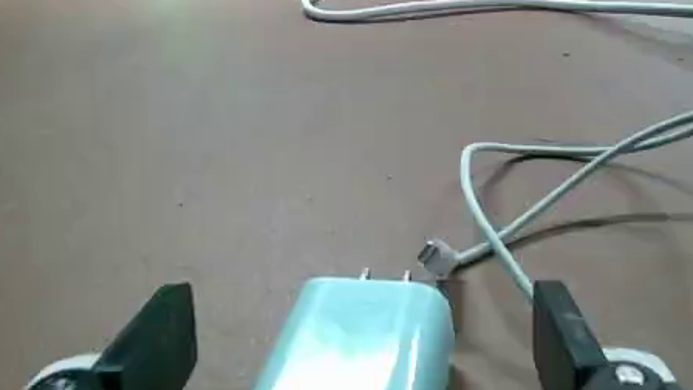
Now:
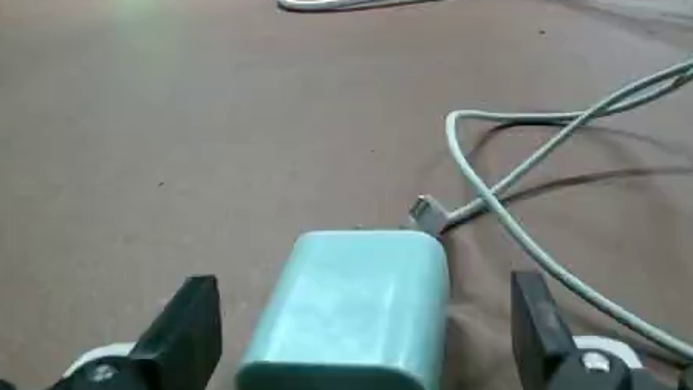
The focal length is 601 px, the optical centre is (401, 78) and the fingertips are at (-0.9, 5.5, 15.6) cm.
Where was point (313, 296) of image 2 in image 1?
[313, 351]
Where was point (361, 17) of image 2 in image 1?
[387, 30]
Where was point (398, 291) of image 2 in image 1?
[398, 350]
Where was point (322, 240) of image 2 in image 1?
[326, 288]
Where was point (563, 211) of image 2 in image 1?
[577, 254]
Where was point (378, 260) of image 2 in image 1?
[379, 314]
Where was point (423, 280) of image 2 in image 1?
[423, 338]
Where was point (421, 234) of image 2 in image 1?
[424, 286]
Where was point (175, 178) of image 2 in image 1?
[191, 199]
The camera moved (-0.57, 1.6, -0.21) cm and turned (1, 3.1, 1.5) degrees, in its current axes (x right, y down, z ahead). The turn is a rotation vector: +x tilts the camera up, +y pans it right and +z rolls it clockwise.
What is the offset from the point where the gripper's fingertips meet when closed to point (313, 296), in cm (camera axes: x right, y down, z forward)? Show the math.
In image 1: (313, 351)
Lens distortion: small
With the camera's turn undone = (313, 351) rotated by (-1, -3.1, -1.5) degrees = (286, 369)
Disparity in y = 369 − 296 = 73 px
Pixels from centre = 369 − 78 = 291 px
Depth = (focal length × move down − pixels from centre × move ahead) / disparity = (601 × 1.6 − 291 × (-0.21)) / 73 = (961.6 − (-61.11)) / 73 = 1022.71 / 73 = 14.0 cm
Right of the camera = (x − centre x) × depth / focal length = (313 − 401) × 14.0 / 601 = -2.0 cm
Down from the camera = (y − centre y) × depth / focal length = (296 − 78) × 14.0 / 601 = 5.1 cm
From the fingertips = (right, down, depth) − fingertips = (-2.0, 5.1, 14.0) − (-0.9, 5.5, 15.6) = (-1.1, -0.4, -1.6) cm
Between the fingers? yes
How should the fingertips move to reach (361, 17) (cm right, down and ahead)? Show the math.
In image 1: (387, 30)
Lens distortion: small
With the camera's turn undone = (387, 30) rotated by (-1, -3.1, -1.5) degrees = (353, 41)
Disparity in y = 41 − 17 = 24 px
Pixels from centre = 41 − 78 = -37 px
Depth = (focal length × move down − pixels from centre × move ahead) / disparity = (601 × 1.6 − (-37) × (-0.21)) / 24 = (961.6 − 7.77) / 24 = 953.83 / 24 = 39.7 cm
Right of the camera = (x − centre x) × depth / focal length = (361 − 401) × 39.7 / 601 = -2.6 cm
Down from the camera = (y − centre y) × depth / focal length = (17 − 78) × 39.7 / 601 = -4.0 cm
From the fingertips = (right, down, depth) − fingertips = (-2.6, -4.0, 39.7) − (-0.9, 5.5, 15.6) = (-1.7, -9.5, 24.1) cm
Between the fingers? no
